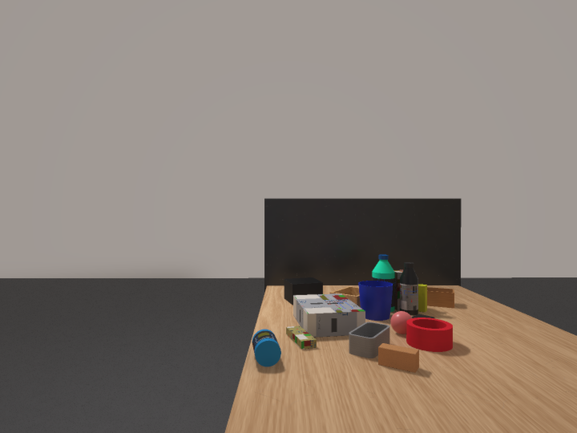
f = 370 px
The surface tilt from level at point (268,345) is 90°.
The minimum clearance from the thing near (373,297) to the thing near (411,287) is 4.3 centimeters.
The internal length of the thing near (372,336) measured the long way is 10.6 centimeters.
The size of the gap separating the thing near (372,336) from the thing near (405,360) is 1.9 centimeters.
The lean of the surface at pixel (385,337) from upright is 0°.
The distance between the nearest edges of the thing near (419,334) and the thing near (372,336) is 4.3 centimeters.
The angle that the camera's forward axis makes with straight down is 89°.
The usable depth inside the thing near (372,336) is 3.8 centimeters.
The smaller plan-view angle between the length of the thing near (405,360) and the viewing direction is 58°.
